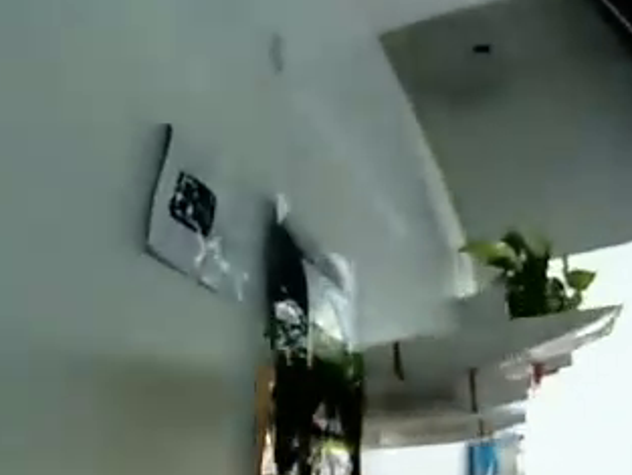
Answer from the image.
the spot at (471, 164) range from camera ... 275.5 centimeters.
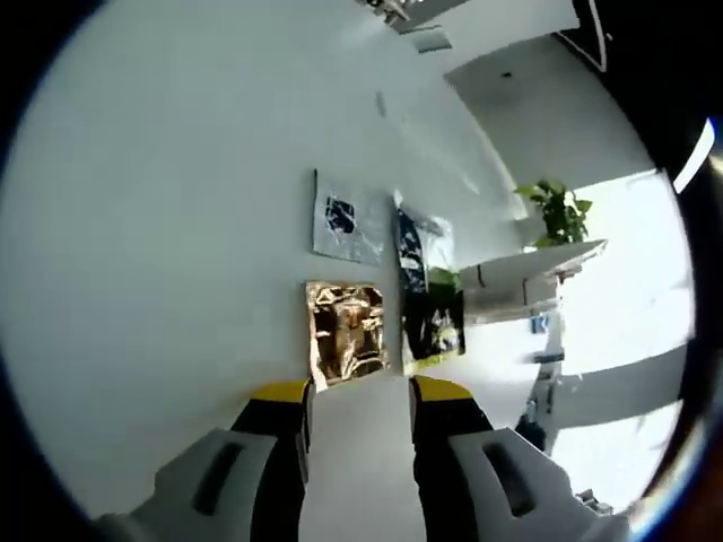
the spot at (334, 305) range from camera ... 14.1 centimeters.
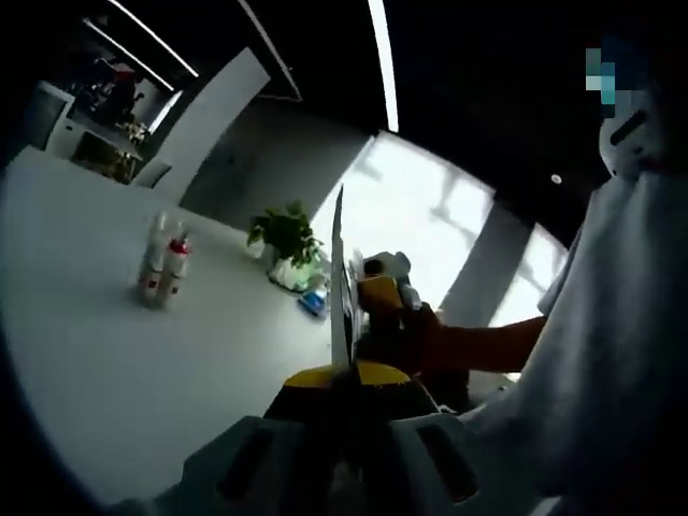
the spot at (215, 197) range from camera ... 286.6 centimeters.
